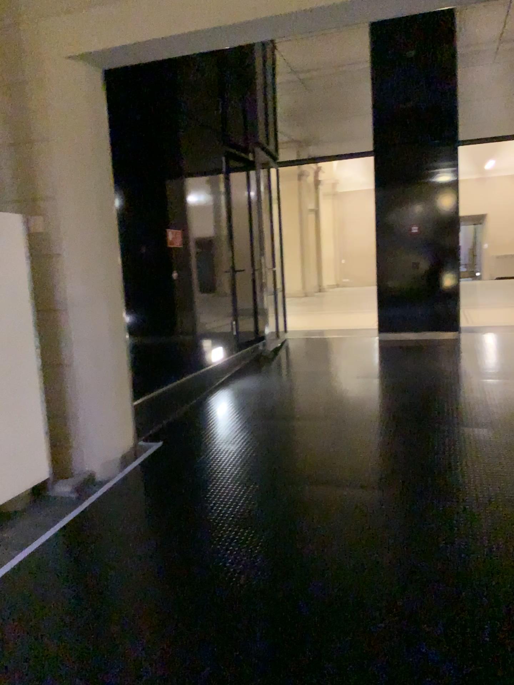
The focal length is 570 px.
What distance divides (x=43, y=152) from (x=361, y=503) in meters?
3.18

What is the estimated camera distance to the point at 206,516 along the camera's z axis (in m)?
3.19

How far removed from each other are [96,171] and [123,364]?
1400mm

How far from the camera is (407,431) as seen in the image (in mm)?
4305

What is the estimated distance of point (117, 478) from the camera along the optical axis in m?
3.96

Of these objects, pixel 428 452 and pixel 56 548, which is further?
pixel 428 452

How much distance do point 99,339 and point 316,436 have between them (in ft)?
5.78

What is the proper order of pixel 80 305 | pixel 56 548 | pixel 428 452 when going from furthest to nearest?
pixel 80 305 → pixel 428 452 → pixel 56 548

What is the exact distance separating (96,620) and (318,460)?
1861mm

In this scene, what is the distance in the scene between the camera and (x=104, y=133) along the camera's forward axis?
4070mm

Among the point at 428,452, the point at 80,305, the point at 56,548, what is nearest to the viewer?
the point at 56,548

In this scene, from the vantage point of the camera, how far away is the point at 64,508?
3.62m

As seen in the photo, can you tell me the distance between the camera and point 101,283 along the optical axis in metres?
4.12

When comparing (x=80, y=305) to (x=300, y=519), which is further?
(x=80, y=305)

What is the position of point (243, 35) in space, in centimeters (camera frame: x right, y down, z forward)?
(-7, -184, 350)

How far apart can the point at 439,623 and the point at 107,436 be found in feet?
8.97

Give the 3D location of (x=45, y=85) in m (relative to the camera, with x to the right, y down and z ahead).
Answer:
(-1.46, -1.73, 3.95)

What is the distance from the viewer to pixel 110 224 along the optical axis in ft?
13.6

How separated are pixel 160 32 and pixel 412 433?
10.7ft

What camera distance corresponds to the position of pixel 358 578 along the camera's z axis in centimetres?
252

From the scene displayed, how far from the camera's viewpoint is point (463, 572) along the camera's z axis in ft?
8.21

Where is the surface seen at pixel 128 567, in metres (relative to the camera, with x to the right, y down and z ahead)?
(-0.60, 1.10, 2.70)
